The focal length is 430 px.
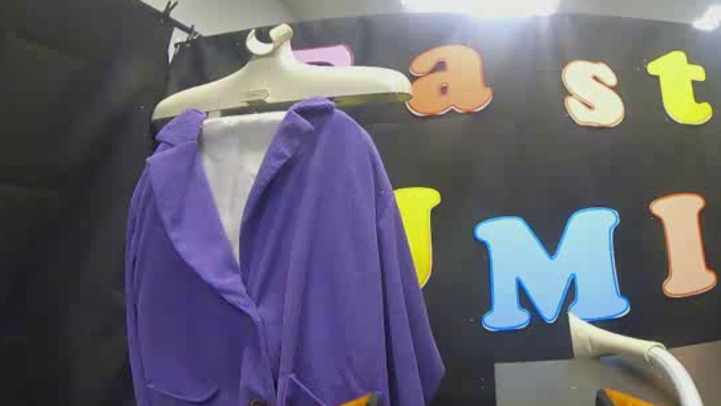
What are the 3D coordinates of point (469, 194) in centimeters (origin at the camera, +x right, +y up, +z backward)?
(25.8, 2.4, -101.3)

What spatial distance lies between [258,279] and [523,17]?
1.129m

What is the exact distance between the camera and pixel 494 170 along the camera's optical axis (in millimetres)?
1013

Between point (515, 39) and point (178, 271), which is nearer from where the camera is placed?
point (178, 271)

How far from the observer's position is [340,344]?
1.405 ft

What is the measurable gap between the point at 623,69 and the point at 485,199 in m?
0.599

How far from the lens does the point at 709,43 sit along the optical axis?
942 mm

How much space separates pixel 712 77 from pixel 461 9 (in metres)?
0.798

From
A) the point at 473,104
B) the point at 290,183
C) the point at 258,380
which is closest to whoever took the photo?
the point at 258,380

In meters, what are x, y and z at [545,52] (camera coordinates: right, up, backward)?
(0.487, 0.493, -1.067)

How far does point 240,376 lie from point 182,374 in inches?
3.61

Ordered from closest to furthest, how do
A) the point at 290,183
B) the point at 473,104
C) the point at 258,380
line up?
the point at 258,380 < the point at 290,183 < the point at 473,104

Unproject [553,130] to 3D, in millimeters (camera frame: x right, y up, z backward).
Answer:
(475, 215, -1004)

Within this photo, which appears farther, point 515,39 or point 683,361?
point 515,39

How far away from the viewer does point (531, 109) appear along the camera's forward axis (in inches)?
40.60

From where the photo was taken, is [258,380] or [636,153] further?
[636,153]

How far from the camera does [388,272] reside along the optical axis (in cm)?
46.1

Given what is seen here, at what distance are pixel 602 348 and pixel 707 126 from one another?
83.3 cm

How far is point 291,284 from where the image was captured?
1.423 feet

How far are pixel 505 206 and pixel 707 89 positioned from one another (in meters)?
0.744

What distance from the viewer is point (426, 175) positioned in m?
1.048

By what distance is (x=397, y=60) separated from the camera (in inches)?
44.85

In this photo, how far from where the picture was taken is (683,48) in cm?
96.5
